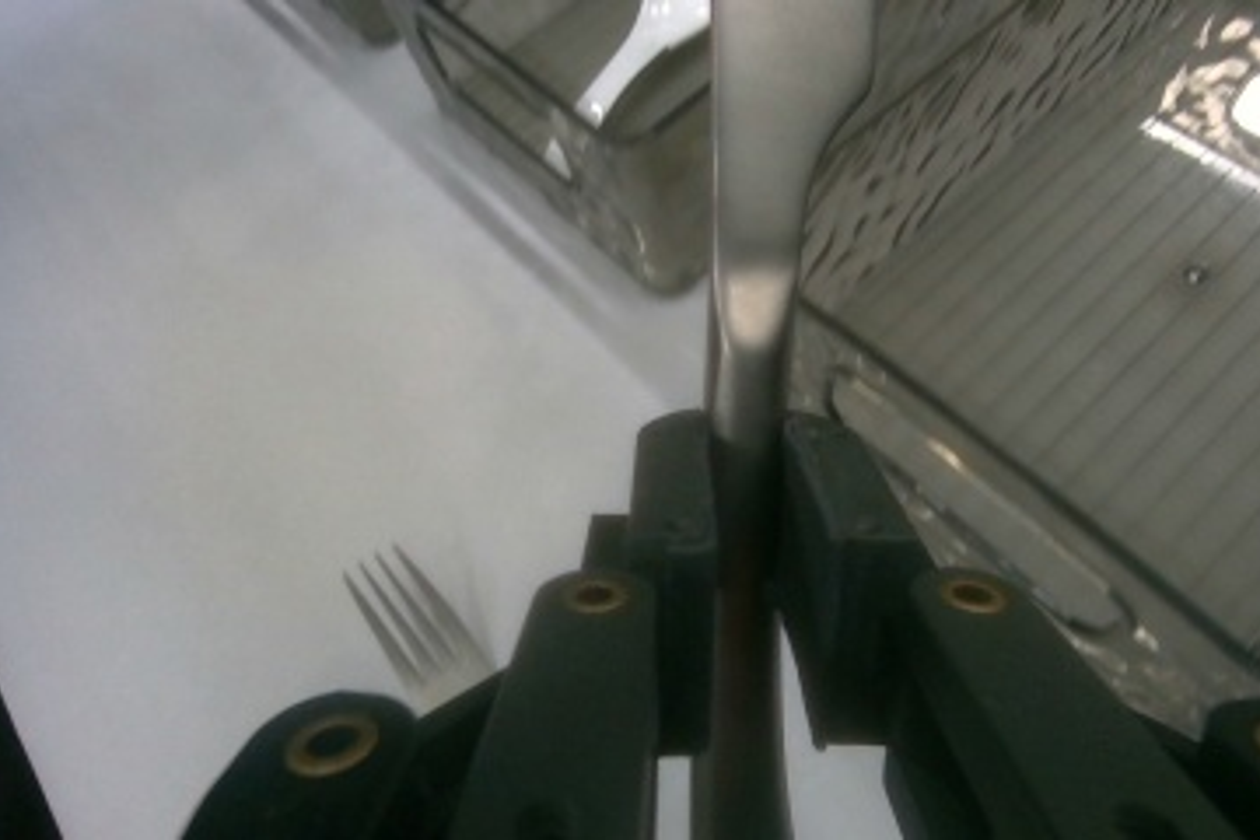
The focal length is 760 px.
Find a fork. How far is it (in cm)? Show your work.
Position in the image: (442, 663)
Edge pixels: (382, 647), (446, 604)
Size in pixels = sqrt((446 - 382)^2 + (647 - 604)^2) = 77 px
Real size ≈ 2.3 cm
Depth = focal length * real size / size in pixels = 760 * 2.3 / 77 = 22.7 cm
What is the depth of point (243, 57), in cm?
35.2
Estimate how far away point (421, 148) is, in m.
0.313
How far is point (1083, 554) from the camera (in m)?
0.151
